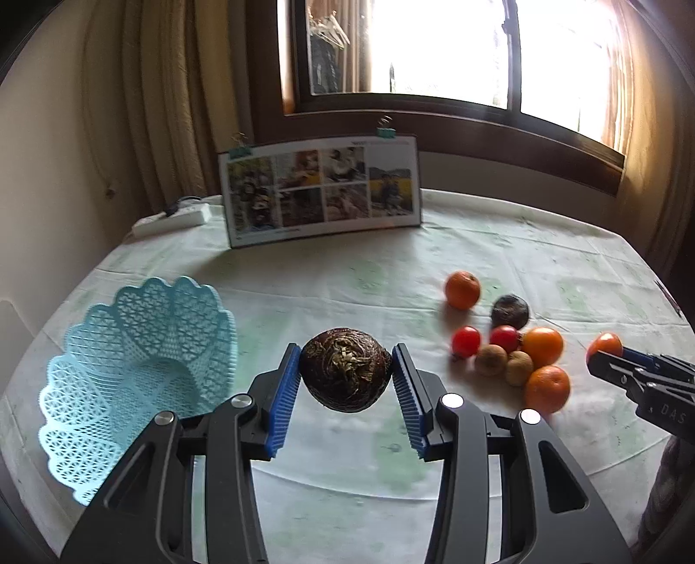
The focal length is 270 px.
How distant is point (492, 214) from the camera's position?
43.3cm

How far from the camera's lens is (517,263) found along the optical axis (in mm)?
314

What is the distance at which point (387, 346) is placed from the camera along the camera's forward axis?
0.223 metres

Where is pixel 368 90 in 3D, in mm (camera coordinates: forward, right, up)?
(767, 84, 692)

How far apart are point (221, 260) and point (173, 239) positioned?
0.162 m

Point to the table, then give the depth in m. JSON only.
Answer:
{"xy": [348, 282], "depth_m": 0.296}

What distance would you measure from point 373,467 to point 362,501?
25 mm

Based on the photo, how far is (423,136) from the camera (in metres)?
0.648

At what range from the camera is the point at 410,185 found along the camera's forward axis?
1.239 ft

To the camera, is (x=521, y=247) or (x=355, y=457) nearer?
(x=355, y=457)

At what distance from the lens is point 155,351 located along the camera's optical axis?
0.687 ft

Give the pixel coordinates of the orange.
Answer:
(605, 344)

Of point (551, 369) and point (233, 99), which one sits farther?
point (233, 99)

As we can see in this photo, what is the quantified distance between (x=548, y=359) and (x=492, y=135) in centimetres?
69.3

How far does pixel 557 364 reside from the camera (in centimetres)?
18.5

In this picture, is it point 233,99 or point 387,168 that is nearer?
point 387,168

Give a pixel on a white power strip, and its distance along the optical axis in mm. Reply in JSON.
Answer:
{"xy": [172, 219], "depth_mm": 438}

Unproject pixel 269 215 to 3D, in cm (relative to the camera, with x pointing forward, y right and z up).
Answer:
(36.2, -10.7, 9.8)

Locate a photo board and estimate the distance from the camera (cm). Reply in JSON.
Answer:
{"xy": [322, 193], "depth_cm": 36.4}

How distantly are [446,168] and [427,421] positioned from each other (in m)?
0.751

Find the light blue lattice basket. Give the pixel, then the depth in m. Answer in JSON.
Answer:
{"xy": [130, 369], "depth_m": 0.193}

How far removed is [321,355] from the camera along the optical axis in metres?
0.115
